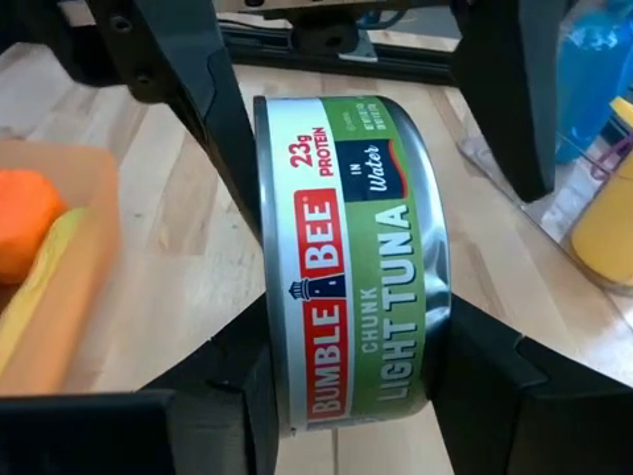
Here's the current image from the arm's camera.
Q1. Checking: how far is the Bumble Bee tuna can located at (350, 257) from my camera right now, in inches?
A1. Roughly 3.1 inches.

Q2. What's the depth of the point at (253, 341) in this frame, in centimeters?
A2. That's 7.4 centimeters.

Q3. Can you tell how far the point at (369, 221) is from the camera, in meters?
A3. Looks like 0.081 meters.

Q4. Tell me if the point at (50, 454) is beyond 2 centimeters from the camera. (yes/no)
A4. Yes

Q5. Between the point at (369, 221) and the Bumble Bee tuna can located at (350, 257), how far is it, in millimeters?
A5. The distance is about 8 millimeters.

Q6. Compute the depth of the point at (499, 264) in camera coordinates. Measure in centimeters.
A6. Estimated at 34.6 centimeters.

